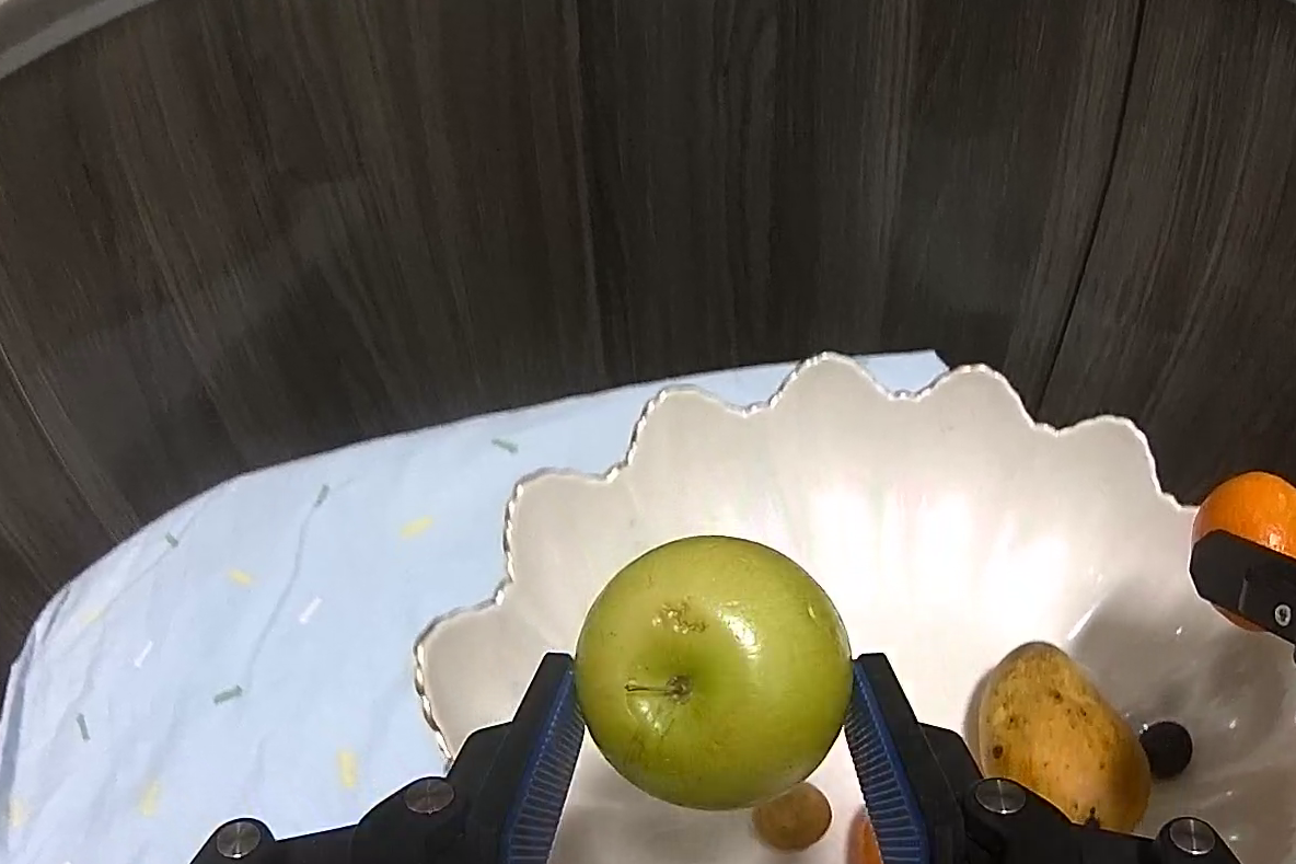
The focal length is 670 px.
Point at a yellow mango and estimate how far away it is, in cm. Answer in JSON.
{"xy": [1064, 747], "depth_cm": 16.9}
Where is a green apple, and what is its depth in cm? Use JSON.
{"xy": [714, 670], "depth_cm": 9.7}
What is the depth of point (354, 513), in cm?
28.6
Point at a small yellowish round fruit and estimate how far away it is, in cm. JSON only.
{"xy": [794, 818], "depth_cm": 17.9}
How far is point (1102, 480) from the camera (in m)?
0.23
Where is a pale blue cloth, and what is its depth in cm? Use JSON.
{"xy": [208, 619], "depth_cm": 23.7}
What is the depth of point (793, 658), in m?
0.10
